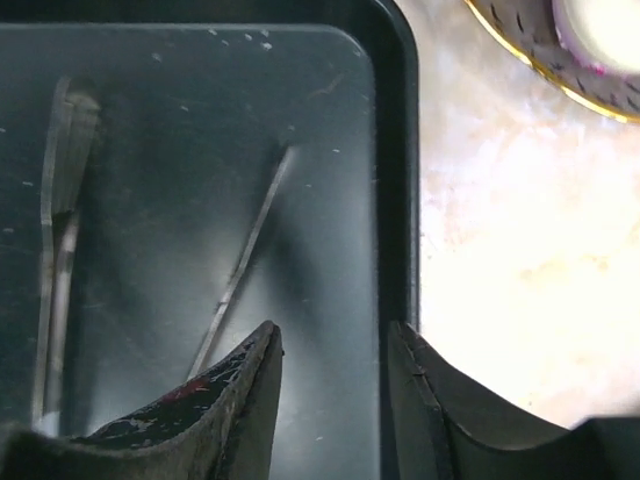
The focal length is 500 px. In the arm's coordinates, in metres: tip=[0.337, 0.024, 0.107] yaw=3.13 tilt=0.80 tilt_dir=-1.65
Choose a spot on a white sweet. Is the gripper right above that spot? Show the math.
White sweet: at (632, 26)
Going straight down, the gripper lands at: (328, 292)
Gap right in the picture ≈ 0.122 m
Gap up in the picture ≈ 0.113 m
Picture right, in the arm's axes = (cos(yaw), sin(yaw)) = (cos(3.13), sin(3.13)) = (-1.000, 0.012)
Picture up, in the arm's axes = (-sin(yaw), cos(yaw)) = (-0.012, -1.000)
Move = gap right * picture right + gap up * picture up = 0.122 * (-1.000, 0.012) + 0.113 * (-0.012, -1.000) = (-0.123, -0.112) m
Goal = tip + move = (0.337, 0.024) + (-0.123, -0.112) = (0.214, -0.088) m
Distance to move = sqrt((-0.123)^2 + (-0.112)^2) = 0.166 m
Lined up (within 0.02 m)? 0.166 >= 0.02, so no
